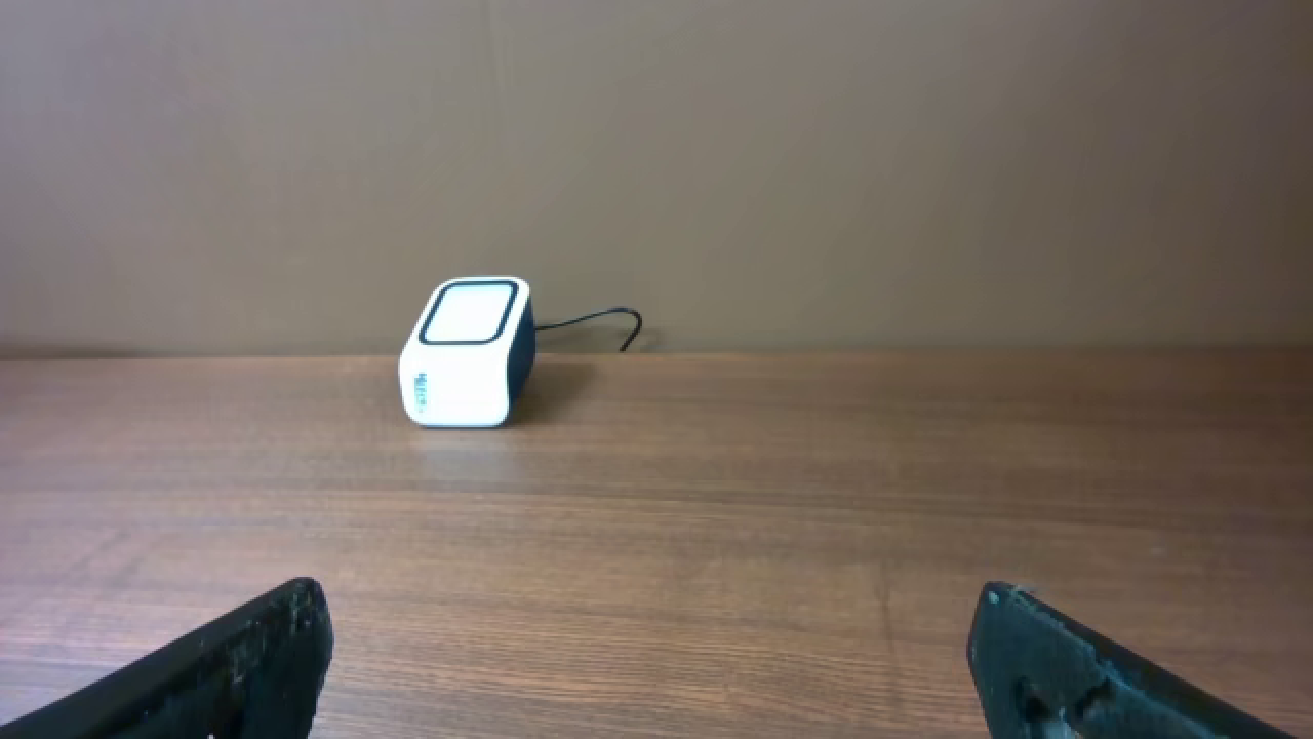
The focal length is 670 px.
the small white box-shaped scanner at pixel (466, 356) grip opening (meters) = 0.103
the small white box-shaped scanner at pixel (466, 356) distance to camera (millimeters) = 512
